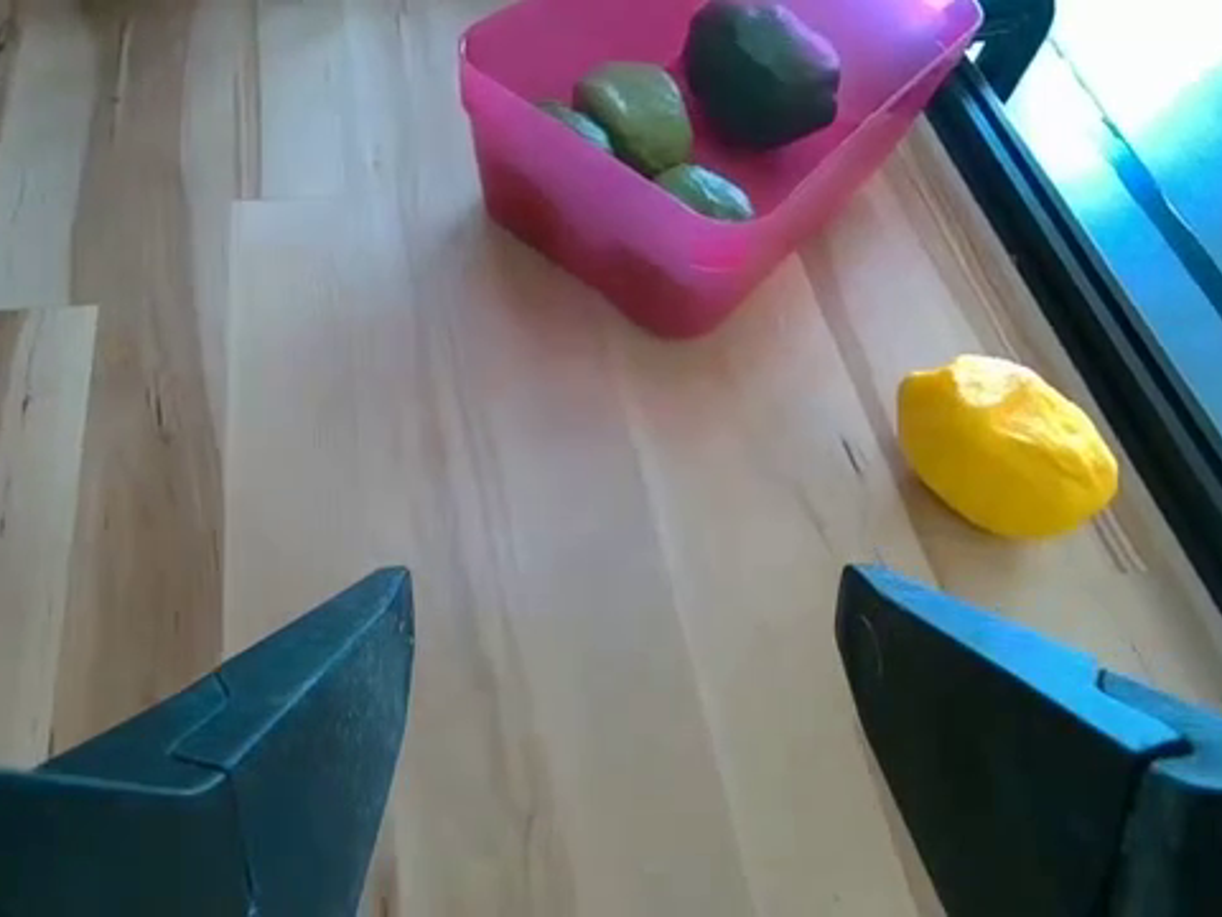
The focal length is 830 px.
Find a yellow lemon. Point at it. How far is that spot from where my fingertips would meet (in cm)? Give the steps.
Where the fingertips would meet: at (643, 602), depth ≈ 10.9 cm
Yellow lemon: at (1009, 454), depth ≈ 24.9 cm
Forward = object depth − fingertip depth = 24.9 − 10.9 = 14.0 cm
Right of the fingertips ≈ 12.4 cm
Down from the fingertips ≈ -2.0 cm
Total distance = √(forward² + right² + down²) = √(14.0² + 12.4² + (-2.0)²) = 18.8 cm
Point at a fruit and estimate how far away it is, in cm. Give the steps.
Position in the image: (759, 62)
Edge pixels: (686, 75), (838, 75)
Size in pixels = 838 − 686 = 152 px
Physical size ≈ 6.1 cm
Depth = focal length × physical size ÷ size in pixels = 830 × 6.1 ÷ 152 = 33.3 cm
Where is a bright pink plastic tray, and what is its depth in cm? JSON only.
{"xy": [675, 263], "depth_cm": 26.9}
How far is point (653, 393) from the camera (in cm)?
29.5
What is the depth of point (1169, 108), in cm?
194.5
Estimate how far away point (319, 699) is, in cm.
7.3
